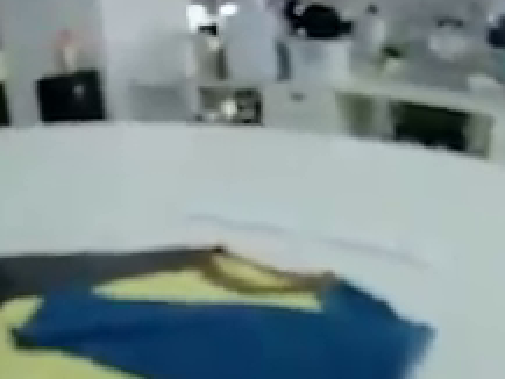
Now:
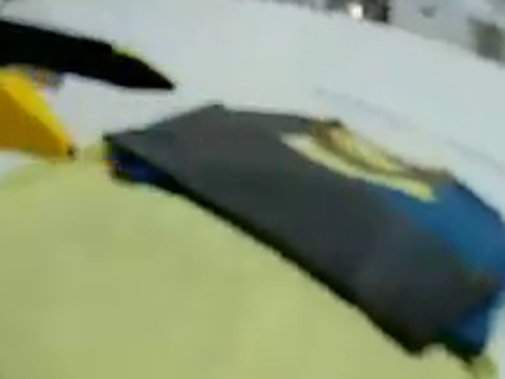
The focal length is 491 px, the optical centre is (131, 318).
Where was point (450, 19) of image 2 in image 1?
[319, 99]
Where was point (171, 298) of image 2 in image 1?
out of view
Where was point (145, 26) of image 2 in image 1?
[29, 170]
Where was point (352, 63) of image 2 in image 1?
[229, 176]
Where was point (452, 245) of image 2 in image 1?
[342, 347]
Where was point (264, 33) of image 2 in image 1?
[142, 160]
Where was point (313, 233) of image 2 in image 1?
[207, 370]
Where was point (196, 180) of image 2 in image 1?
[92, 336]
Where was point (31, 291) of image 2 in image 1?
out of view
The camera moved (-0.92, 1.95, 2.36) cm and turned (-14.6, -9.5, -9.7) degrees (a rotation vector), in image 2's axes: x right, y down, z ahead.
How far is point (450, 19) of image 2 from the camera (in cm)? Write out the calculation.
In image 1: (319, 99)
Lens distortion: too large to triangulate
Depth ≈ 159.2 cm
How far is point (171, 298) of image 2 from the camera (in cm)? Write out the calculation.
In image 1: out of view, so can't triangulate
Depth ≈ 26.5 cm
